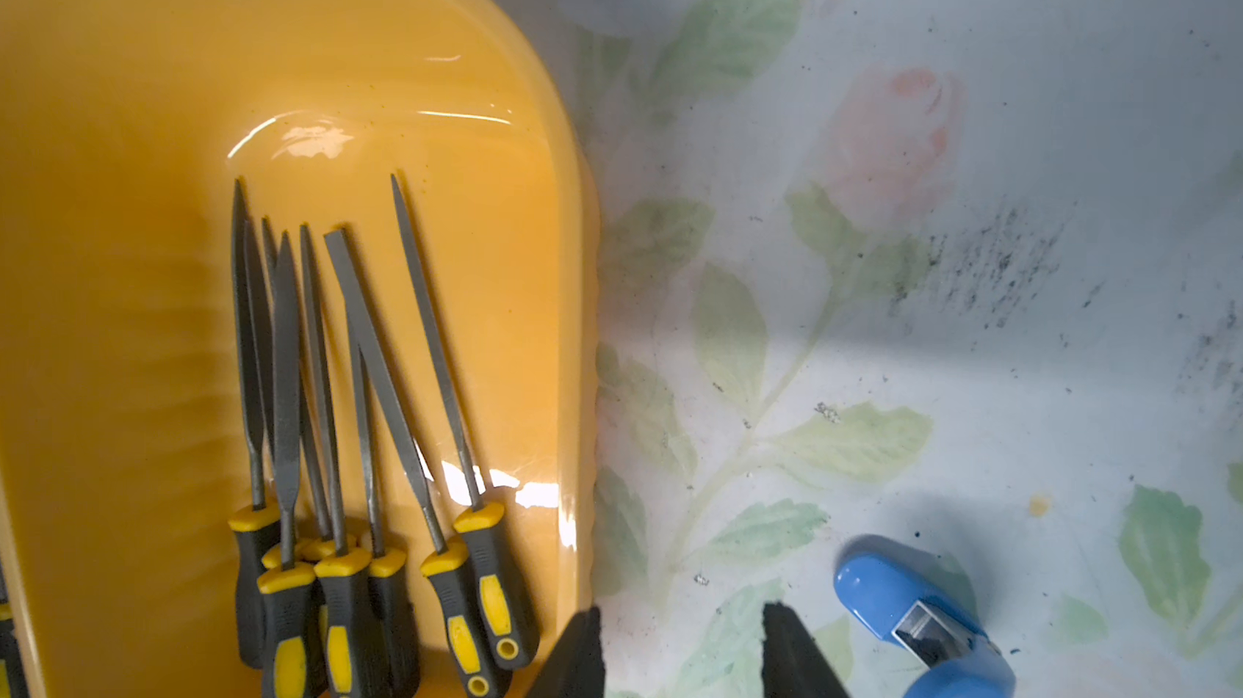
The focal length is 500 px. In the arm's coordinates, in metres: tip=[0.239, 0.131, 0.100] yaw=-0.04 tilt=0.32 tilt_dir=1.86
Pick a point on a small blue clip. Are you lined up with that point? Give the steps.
Small blue clip: pixel (919, 622)
Where the gripper would land: (698, 453)
Error right in the picture ≈ 0.079 m
Error up in the picture ≈ -0.052 m
Picture right, in the arm's axes = (cos(yaw), sin(yaw)) = (cos(-0.04), sin(-0.04)) = (0.999, -0.040)
Picture up, in the arm's axes = (-sin(yaw), cos(yaw)) = (0.040, 0.999)
Move = error right × picture right + error up × picture up = 0.079 × (0.999, -0.040) + (-0.052) × (0.040, 0.999) = (0.077, -0.055) m
Target = tip + move = (0.239, 0.131) + (0.077, -0.055) = (0.316, 0.076) m
Length of the move = √(0.077² + (-0.055)²) = 0.095 m
Lined up (within 0.02 m)? 0.095 ≥ 0.02, so no
